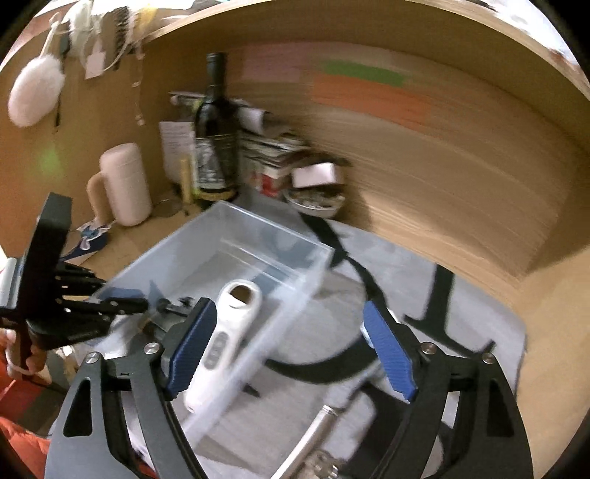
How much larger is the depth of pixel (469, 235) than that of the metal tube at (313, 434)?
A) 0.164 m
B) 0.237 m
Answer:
A) 0.164 m
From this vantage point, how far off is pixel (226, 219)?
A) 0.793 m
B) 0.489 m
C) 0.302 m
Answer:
C) 0.302 m
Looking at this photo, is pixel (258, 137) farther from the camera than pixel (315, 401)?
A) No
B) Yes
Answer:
B) Yes
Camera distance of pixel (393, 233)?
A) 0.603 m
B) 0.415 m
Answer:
B) 0.415 m
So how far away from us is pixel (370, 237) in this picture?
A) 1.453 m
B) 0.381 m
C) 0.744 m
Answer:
B) 0.381 m
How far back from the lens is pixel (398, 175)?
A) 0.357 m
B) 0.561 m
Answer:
A) 0.357 m
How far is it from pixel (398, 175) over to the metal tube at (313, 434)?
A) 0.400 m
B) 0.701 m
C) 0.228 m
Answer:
A) 0.400 m
